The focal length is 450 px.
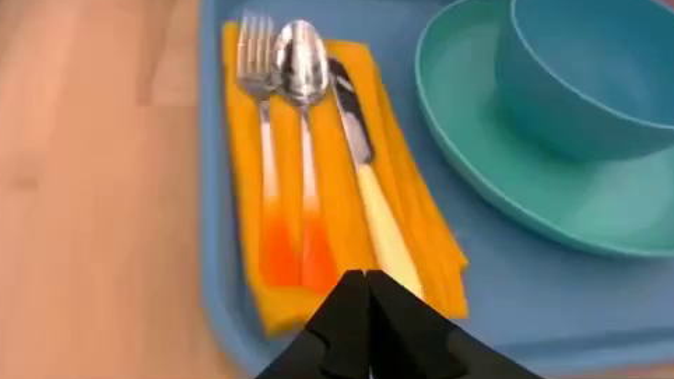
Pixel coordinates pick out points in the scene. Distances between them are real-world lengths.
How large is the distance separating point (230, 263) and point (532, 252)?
0.632 feet

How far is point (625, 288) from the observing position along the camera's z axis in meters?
0.30

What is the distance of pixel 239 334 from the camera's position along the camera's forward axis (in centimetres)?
21.4

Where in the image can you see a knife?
(355,146)

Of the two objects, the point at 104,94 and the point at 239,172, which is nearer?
the point at 239,172

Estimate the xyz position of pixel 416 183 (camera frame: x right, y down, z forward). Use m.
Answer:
(0.051, -0.003, 0.298)

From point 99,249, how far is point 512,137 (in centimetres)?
28.8

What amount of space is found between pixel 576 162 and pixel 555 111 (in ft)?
0.27

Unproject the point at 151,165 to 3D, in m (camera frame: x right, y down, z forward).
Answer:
(-0.118, -0.015, 0.284)

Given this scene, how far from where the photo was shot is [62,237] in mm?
247

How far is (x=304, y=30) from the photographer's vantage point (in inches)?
13.61

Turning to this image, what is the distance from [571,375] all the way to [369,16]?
313 millimetres

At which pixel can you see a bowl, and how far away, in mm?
[607, 69], 351 mm

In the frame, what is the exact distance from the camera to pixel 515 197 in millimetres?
312

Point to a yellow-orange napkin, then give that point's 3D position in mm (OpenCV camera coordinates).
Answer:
(346,227), at (5, 23, 271)

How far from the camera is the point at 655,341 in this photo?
26.2cm

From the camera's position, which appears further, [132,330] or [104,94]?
[104,94]

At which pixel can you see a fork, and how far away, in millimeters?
[256,76], 321 millimeters

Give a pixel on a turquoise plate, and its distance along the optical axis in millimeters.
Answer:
[594,202], 322 millimeters

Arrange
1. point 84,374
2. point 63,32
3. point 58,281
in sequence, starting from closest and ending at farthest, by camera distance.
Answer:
point 84,374 < point 58,281 < point 63,32

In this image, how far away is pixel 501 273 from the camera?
0.28 m

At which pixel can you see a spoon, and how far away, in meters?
[302,69], 0.329 meters

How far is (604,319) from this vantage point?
28.0 centimetres
